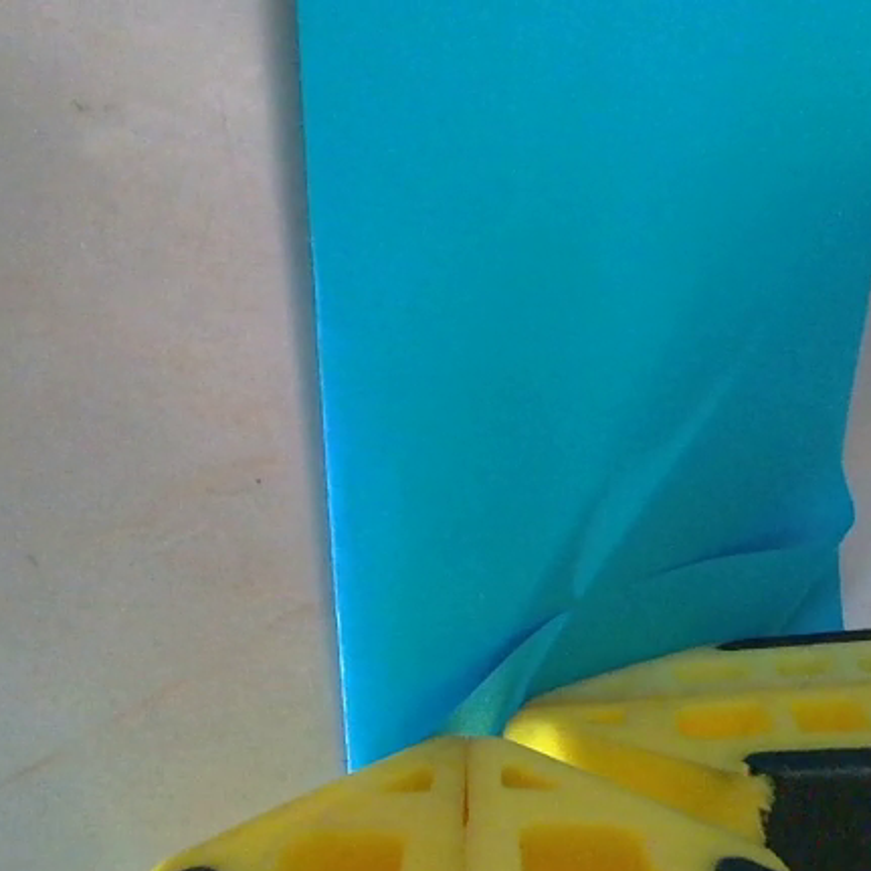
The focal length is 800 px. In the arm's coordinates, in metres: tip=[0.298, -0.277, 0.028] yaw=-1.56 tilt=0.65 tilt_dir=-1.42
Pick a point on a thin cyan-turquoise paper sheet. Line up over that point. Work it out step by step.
Thin cyan-turquoise paper sheet: at (599, 217)
Spot straight below the gripper: (427, 743)
Gap right in the image ~ 0.026 m
Gap up in the image ~ 0.062 m
Image right, in the arm's axes = (cos(yaw), sin(yaw)) = (cos(-1.56), sin(-1.56)) = (0.011, -1.000)
Image up, in the arm's axes = (-sin(yaw), cos(yaw)) = (1.000, 0.011)
Move = gap right * image right + gap up * image up = 0.026 * (0.011, -1.000) + 0.062 * (1.000, 0.011) = (0.062, -0.025) m
Goal = tip + move = (0.298, -0.277) + (0.062, -0.025) = (0.360, -0.302) m
Distance to move = sqrt(0.062**2 + (-0.025)**2) = 0.067 m
Lined up before moving (within 0.02 m)? 0.067 >= 0.02, so no
